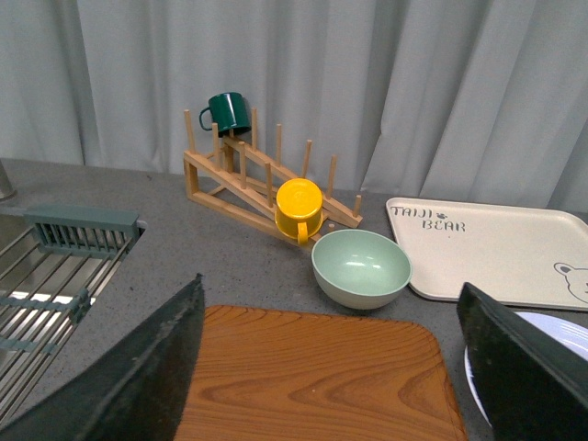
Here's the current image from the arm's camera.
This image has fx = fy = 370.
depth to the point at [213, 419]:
359mm
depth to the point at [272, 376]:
401mm
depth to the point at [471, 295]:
93mm
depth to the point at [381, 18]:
620mm
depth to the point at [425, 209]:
742mm
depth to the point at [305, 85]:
688mm
